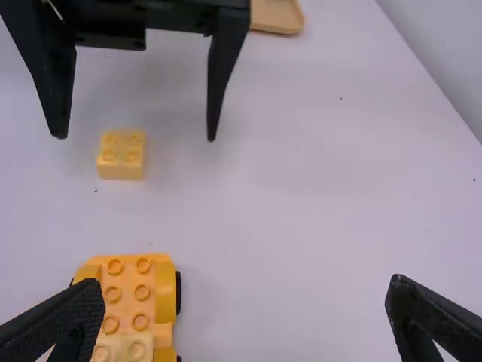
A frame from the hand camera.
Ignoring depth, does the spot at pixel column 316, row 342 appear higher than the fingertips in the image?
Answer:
no
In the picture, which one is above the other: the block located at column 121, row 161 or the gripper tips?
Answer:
the block located at column 121, row 161
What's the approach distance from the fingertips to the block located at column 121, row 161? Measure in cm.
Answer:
13.3 centimetres
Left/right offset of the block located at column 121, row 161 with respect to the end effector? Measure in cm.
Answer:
9.0 centimetres left
